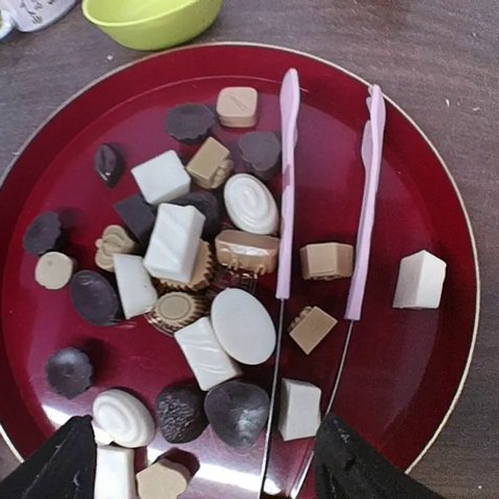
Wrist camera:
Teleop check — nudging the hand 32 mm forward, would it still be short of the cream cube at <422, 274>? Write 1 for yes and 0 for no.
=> 1
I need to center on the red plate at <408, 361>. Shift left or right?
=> Right.
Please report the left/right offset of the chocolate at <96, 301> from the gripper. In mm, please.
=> Left 57 mm.
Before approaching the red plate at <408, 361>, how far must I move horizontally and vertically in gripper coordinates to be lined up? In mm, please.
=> Right 108 mm and down 30 mm.
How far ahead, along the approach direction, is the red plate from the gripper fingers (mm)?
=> 56 mm.
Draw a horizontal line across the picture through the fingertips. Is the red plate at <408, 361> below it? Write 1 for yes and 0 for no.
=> 0.
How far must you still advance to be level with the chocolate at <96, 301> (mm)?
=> 96 mm.
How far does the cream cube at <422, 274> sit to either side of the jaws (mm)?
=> Right 103 mm.
